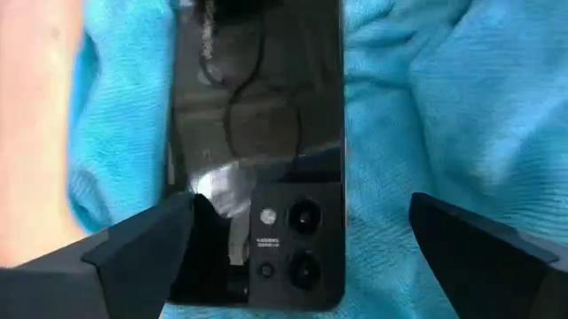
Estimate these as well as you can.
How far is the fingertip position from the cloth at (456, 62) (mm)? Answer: The fingertips are 79 millimetres from the cloth at (456, 62).
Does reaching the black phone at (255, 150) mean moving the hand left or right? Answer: Left, that's it.
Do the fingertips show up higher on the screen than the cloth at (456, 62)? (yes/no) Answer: No.
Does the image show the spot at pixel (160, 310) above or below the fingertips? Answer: The spot at pixel (160, 310) appears below the fingertips in the image.
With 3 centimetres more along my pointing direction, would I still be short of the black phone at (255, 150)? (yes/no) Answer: No.
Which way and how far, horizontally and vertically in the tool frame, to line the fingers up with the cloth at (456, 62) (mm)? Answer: The alignment correction needed for the cloth at (456, 62) in the tool frame is 56 millimetres right and 52 millimetres up.
